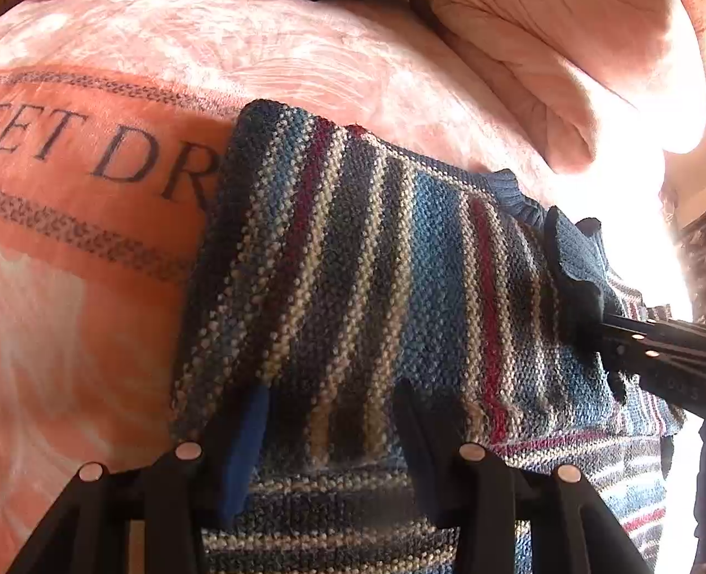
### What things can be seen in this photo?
A striped knit garment, pinkish-orange bedding with printed lettering, and black gripper parts are in view.

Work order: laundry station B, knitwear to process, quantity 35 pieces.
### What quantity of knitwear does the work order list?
35 pieces

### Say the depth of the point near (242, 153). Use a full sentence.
The point near (242, 153) lies at roughly 14.8 cm from the camera.

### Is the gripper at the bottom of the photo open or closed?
It is open.

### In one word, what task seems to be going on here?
Folding

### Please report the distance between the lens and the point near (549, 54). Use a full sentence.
The range from the camera to the point near (549, 54) is 29.8 cm.

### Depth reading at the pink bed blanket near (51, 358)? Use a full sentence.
The camera's distance to the pink bed blanket near (51, 358) comes out to 9.5 cm.

